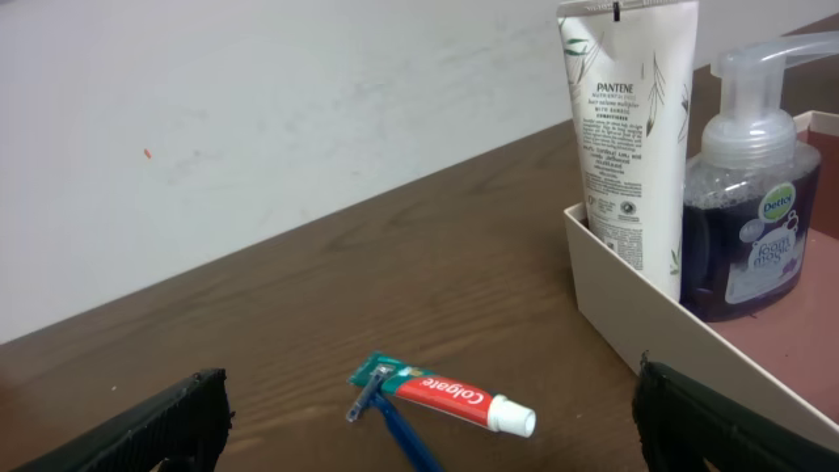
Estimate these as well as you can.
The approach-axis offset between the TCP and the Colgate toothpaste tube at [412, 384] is 0.148 m.
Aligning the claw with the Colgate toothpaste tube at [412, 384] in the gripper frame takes 0.007 m left and 0.149 m down.
